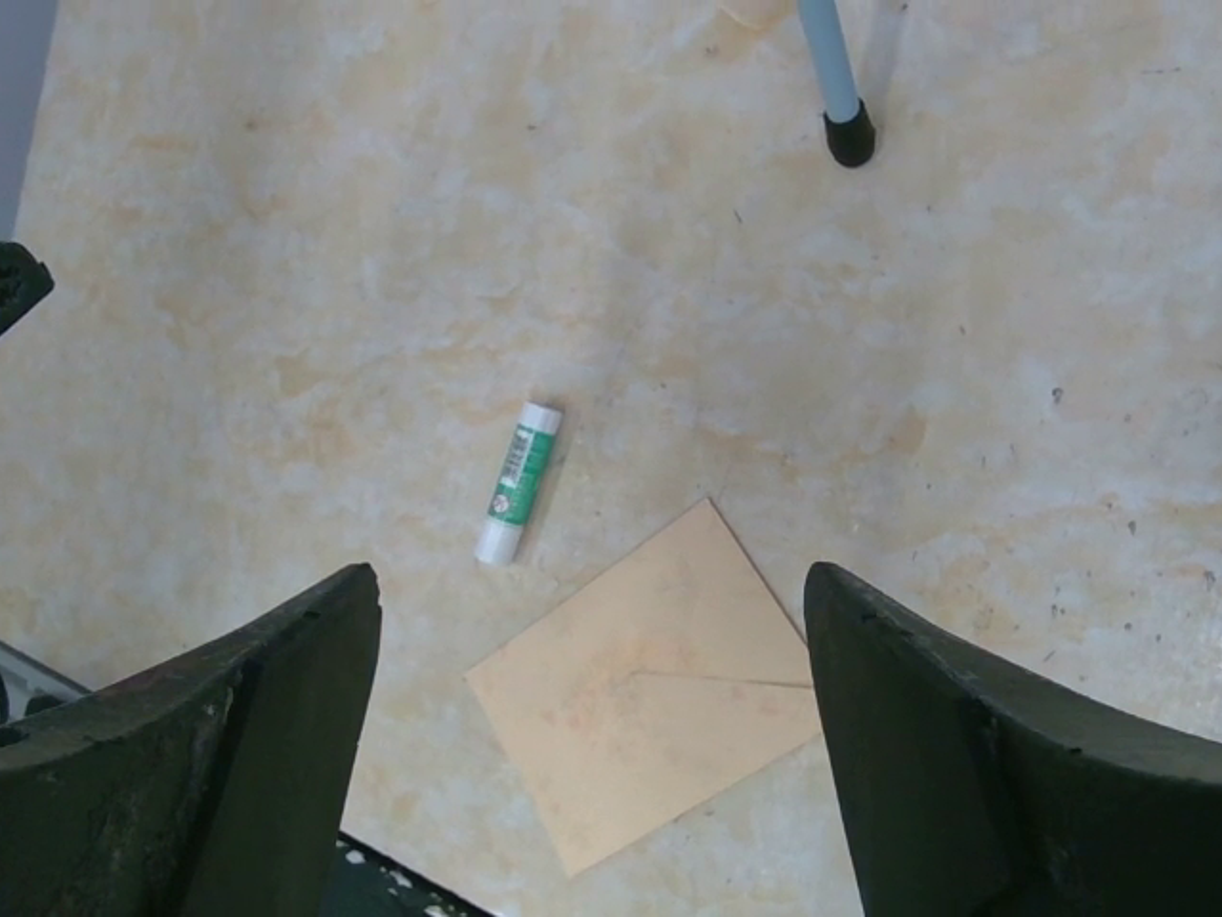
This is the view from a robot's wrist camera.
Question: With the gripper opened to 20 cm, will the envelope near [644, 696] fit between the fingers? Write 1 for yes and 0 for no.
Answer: 1

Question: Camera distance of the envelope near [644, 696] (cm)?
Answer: About 38.4 cm.

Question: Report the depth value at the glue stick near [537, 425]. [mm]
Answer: About 401 mm.

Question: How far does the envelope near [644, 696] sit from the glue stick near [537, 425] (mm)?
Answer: About 138 mm.

